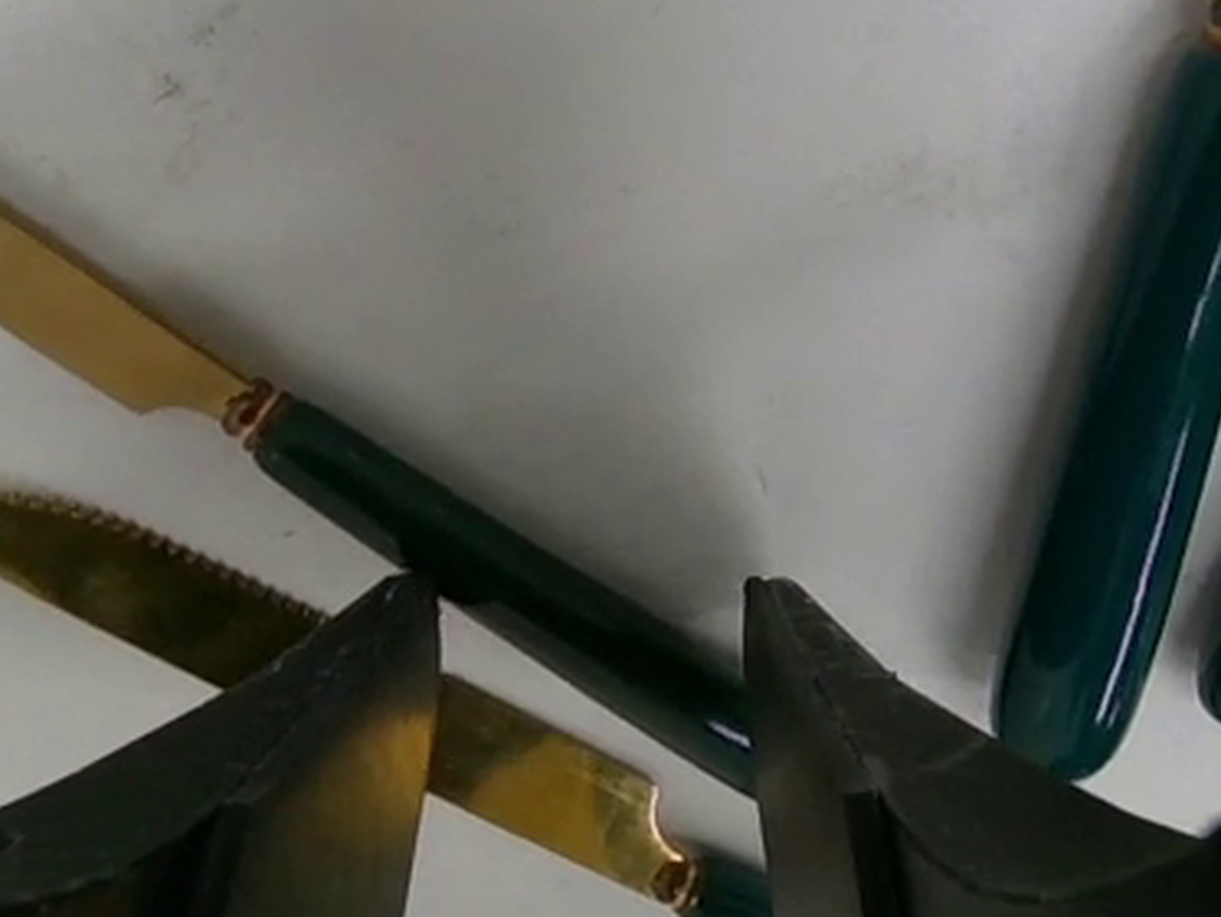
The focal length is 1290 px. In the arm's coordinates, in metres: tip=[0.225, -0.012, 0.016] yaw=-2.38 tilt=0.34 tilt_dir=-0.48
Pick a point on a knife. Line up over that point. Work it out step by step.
Knife: pixel (639, 666)
Where the gripper would land: (585, 584)
Error right in the picture ~ 0.006 m
Error up in the picture ~ -0.011 m
Picture right, in the arm's axes = (cos(yaw), sin(yaw)) = (cos(-2.38), sin(-2.38)) = (-0.724, -0.690)
Picture up, in the arm's axes = (-sin(yaw), cos(yaw)) = (0.690, -0.724)
Move = error right * picture right + error up * picture up = 0.006 * (-0.724, -0.690) + (-0.011) * (0.690, -0.724) = (-0.012, 0.004) m
Goal = tip + move = (0.225, -0.012) + (-0.012, 0.004) = (0.213, -0.008) m
Distance to move = sqrt((-0.012)**2 + 0.004**2) = 0.013 m
Lined up to begin with (within 0.02 m)? 0.013 < 0.02, so yes
